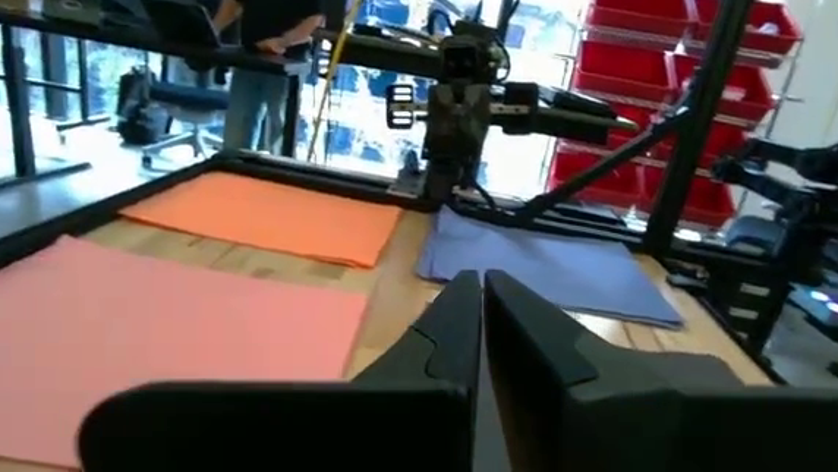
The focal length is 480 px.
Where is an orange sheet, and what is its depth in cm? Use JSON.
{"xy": [226, 207], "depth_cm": 59.8}
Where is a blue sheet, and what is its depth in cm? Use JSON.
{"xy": [585, 273], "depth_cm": 61.6}
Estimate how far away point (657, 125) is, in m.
0.715
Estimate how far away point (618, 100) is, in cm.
292.1
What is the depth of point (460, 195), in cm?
79.0
